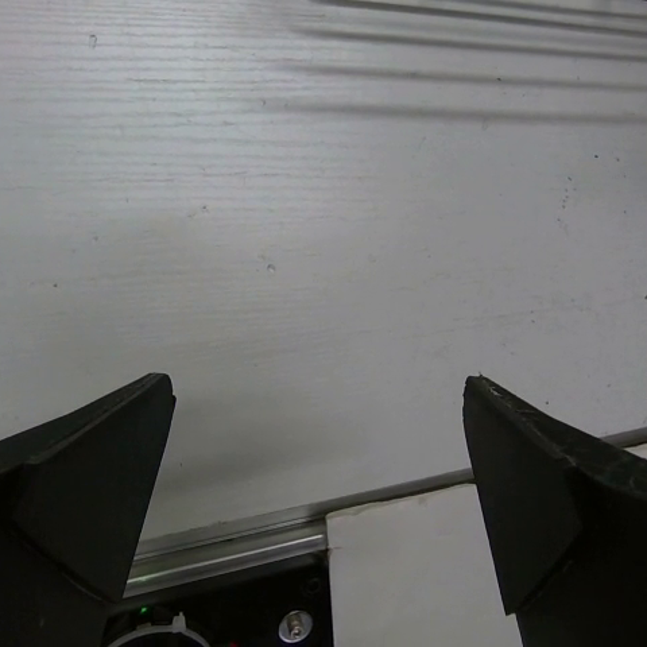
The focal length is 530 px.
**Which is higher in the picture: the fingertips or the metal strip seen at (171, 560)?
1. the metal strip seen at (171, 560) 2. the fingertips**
2

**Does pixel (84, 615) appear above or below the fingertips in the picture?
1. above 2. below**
2

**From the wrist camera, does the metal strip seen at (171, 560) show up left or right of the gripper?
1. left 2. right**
1

